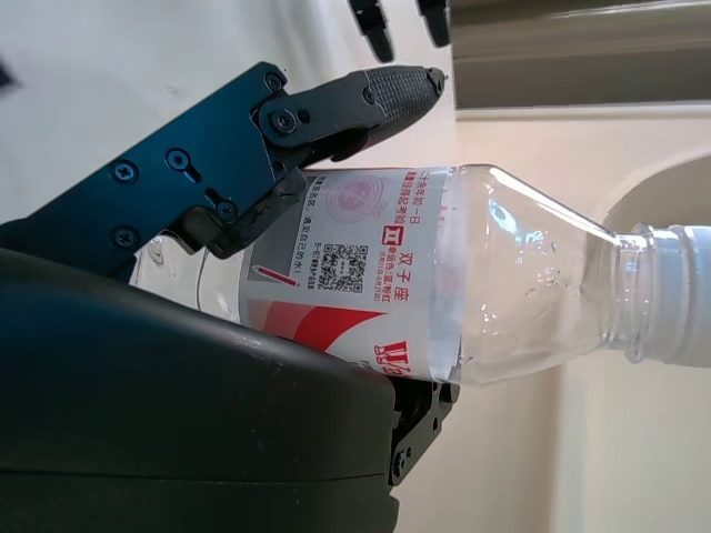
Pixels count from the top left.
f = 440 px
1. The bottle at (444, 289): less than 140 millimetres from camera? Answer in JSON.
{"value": true}
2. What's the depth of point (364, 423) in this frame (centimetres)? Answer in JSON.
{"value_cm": 8.2}
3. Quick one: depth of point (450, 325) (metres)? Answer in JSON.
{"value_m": 0.089}
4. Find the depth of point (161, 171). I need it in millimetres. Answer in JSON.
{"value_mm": 74}
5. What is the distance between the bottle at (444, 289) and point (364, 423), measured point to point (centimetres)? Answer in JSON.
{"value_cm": 3.0}
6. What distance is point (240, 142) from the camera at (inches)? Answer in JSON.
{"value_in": 3.2}
